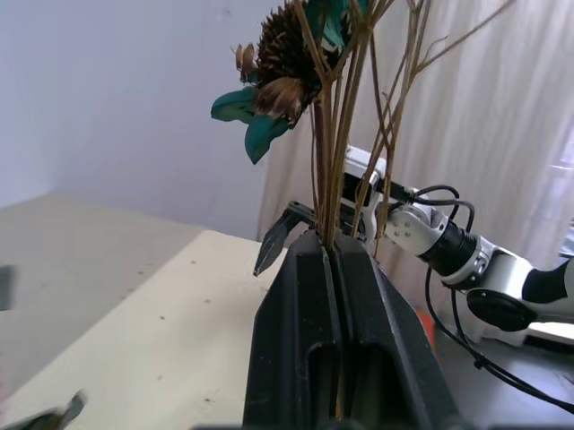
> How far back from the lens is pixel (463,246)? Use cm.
40.0
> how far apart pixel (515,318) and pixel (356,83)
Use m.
0.399
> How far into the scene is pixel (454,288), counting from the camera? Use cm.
42.4
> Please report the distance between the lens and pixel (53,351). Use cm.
38.8
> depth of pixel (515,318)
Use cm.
38.8
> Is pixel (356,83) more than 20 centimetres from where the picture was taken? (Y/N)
N
